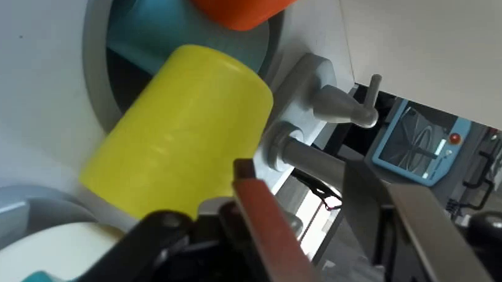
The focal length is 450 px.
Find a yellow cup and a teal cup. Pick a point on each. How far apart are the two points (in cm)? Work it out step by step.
Yellow cup: at (190, 128), depth ≈ 18.6 cm
Teal cup: at (157, 20), depth ≈ 23.5 cm
Offset in the image plane ≈ 5.9 cm
Depth offset = 23.5 - 18.6 = 4.9 cm
Total distance = √(offset in the image plane² + depth offset²) = √(5.9² + 4.9²) = 7.7 cm
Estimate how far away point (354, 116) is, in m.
0.335
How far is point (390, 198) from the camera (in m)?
0.138
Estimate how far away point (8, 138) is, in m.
0.196
